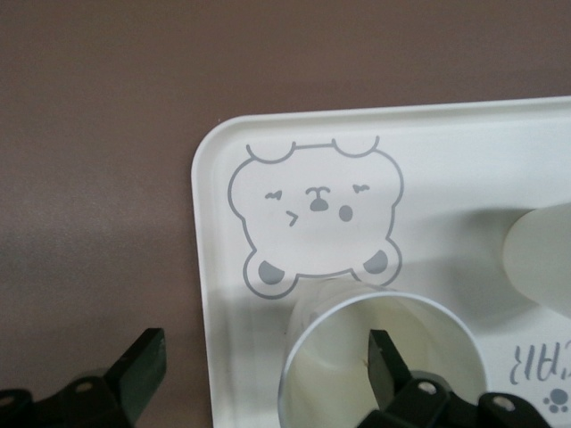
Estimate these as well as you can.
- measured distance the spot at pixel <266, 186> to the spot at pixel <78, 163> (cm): 10.8
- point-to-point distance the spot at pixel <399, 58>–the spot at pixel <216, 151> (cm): 12.4
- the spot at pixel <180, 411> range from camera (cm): 20.1
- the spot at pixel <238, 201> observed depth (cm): 19.9
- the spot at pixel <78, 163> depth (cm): 19.7
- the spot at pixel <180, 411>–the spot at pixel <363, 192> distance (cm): 16.7
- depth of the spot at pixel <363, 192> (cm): 20.4
